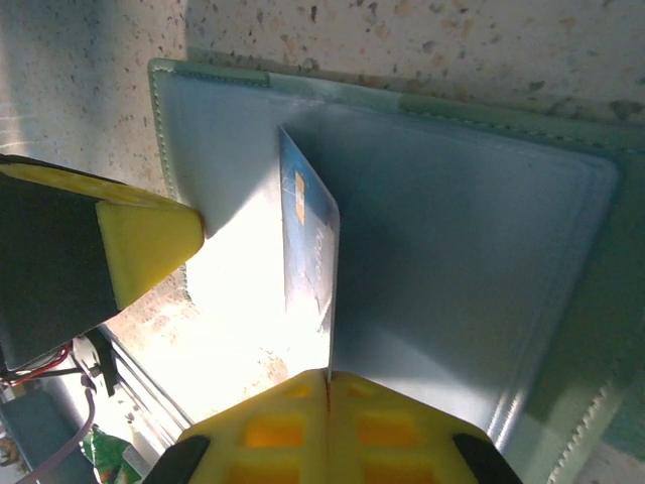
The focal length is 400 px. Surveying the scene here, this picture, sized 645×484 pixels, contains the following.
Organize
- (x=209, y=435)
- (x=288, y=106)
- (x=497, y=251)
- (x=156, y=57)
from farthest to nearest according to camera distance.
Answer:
1. (x=156, y=57)
2. (x=288, y=106)
3. (x=497, y=251)
4. (x=209, y=435)

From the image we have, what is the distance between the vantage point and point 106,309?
4.78 inches

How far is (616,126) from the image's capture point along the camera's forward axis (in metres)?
0.067

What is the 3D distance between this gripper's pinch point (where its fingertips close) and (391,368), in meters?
0.031

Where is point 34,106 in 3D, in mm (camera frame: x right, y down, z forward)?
(-192, -93, 259)

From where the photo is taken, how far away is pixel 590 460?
0.087 m

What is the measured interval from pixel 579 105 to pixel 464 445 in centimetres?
6.1

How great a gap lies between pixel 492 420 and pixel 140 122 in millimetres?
175

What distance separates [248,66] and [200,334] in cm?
13.8

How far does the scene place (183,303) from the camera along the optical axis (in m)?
0.205

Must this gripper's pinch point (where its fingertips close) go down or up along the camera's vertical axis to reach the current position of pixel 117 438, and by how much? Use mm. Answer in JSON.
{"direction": "down", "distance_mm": 152}

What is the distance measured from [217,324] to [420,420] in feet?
0.451

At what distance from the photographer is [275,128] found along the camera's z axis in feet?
0.380

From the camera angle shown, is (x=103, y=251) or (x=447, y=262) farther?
(x=103, y=251)

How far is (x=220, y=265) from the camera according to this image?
0.164 metres

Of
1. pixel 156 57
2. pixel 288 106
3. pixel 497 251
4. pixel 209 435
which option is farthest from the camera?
pixel 156 57

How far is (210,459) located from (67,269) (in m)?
0.085

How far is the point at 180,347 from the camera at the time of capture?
22.8 centimetres

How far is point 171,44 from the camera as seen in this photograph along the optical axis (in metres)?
0.140

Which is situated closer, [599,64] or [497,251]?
[599,64]

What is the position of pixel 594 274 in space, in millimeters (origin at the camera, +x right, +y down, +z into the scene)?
(52, 6, 76)

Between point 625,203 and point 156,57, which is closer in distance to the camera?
point 625,203

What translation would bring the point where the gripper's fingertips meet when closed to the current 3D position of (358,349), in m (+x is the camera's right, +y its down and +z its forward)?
(0.009, -0.002, 0.031)

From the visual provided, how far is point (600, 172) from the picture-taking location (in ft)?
0.230

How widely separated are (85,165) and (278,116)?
0.177 metres

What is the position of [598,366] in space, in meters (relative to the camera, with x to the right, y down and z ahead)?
(0.057, 0.025, 0.081)

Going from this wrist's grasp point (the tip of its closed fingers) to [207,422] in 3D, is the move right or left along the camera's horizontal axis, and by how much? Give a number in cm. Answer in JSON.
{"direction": "left", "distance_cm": 2.1}
